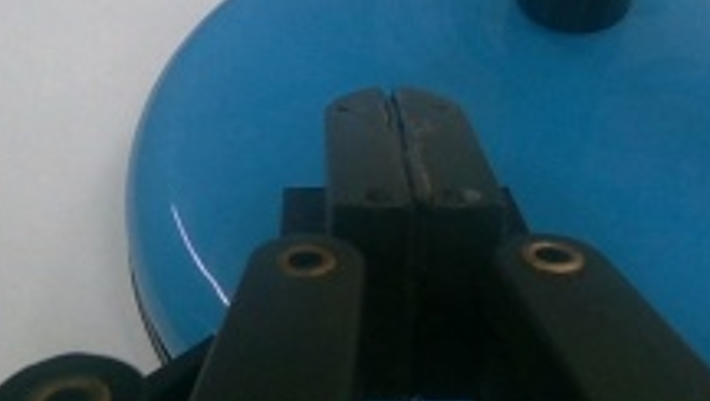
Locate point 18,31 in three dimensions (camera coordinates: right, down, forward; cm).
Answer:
(-9.0, -4.5, 18.6)

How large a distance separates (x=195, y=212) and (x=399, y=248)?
5.6cm

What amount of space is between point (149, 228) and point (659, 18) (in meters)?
0.111

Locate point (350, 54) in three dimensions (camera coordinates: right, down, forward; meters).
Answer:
(-0.001, -0.030, 0.144)

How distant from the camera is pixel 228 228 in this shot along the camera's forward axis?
124 millimetres

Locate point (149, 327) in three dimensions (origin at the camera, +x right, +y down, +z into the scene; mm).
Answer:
(-39, 24, 137)

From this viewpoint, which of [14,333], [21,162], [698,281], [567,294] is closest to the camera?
[567,294]

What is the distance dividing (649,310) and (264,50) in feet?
0.328

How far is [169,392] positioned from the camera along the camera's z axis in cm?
6.3

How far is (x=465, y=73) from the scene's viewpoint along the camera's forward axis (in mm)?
141

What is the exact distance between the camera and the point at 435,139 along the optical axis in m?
0.096

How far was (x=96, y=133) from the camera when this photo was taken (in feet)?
0.543

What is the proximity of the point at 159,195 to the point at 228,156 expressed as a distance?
0.014 metres

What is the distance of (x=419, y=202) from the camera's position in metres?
0.083

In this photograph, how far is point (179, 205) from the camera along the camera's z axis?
12.8 centimetres

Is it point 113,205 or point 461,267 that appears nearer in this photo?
point 461,267

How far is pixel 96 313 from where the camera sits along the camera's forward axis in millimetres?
142

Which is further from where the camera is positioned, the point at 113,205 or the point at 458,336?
the point at 113,205

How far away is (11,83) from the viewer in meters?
0.176

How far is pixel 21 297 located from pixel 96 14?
8.2cm

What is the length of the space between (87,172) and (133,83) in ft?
0.089

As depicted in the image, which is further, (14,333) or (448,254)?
(14,333)

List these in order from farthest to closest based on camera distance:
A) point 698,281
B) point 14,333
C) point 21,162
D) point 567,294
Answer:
point 21,162
point 14,333
point 698,281
point 567,294
